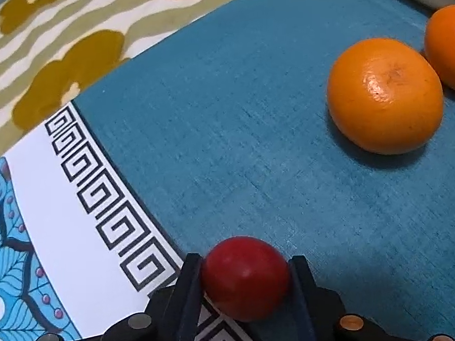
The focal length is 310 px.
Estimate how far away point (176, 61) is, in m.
0.193
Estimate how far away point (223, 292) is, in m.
0.103
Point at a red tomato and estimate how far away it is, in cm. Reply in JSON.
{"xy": [245, 278], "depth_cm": 10.2}
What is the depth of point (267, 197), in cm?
14.4
